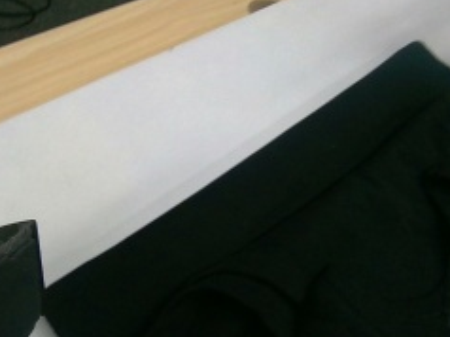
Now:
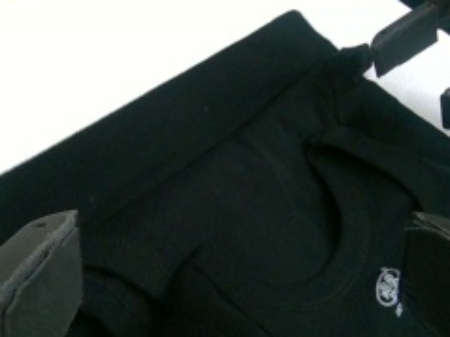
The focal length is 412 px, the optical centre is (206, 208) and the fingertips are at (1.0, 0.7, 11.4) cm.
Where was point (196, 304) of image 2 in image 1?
[327, 308]
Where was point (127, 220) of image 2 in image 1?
[272, 241]
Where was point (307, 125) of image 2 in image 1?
[426, 158]
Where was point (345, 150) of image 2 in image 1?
out of view
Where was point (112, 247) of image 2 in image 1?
[263, 260]
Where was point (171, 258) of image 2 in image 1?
[307, 271]
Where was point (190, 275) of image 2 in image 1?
[322, 286]
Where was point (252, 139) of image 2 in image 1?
[373, 171]
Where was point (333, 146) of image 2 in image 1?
[449, 178]
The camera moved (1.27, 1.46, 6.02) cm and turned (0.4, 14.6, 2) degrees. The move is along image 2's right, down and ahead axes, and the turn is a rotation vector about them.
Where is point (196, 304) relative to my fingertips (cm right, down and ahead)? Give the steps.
Same point in image 1: (327, 308)
Lens distortion: small
Corrected for the turn = (327, 308) rotated by (-0.4, -14.6, -2) degrees = (222, 305)
Parallax in x = 222 − 196 = 26 px
Pixels from centre = 222 − 206 = 16 px
Depth = (focal length × move right − pixels from centre × move ahead) / parallax = (412 × 1.27 − 16 × 6.02) / 26 = (523.24 − 96.32) / 26 = 426.92 / 26 = 16.4 cm
Right of the camera = (x − centre x) × depth / focal length = (196 − 206) × 16.4 / 412 = -0.4 cm
Down from the camera = (y − centre y) × depth / focal length = (304 − 208) × 16.4 / 412 = 3.8 cm
From the fingertips = (right, down, depth) − fingertips = (-0.4, 3.8, 16.4) − (1.0, 0.7, 11.4) = (-1.4, 3.1, 5.0) cm
Between the fingers? no
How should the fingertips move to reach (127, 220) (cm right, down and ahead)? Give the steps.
Same point in image 1: (272, 241)
Lens distortion: small
Corrected for the turn = (272, 241) rotated by (-0.4, -14.6, -2) degrees = (168, 243)
Parallax in x = 168 − 127 = 41 px
Pixels from centre = 168 − 206 = -38 px
Depth = (focal length × move right − pixels from centre × move ahead) / parallax = (412 × 1.27 − (-38) × 6.02) / 41 = (523.24 − (-228.76)) / 41 = 752 / 41 = 18.3 cm
Right of the camera = (x − centre x) × depth / focal length = (127 − 206) × 18.3 / 412 = -3.5 cm
Down from the camera = (y − centre y) × depth / focal length = (220 − 208) × 18.3 / 412 = 0.5 cm
From the fingertips = (right, down, depth) − fingertips = (-3.5, 0.5, 18.3) − (1.0, 0.7, 11.4) = (-4.5, -0.2, 6.9) cm
Between the fingers? no
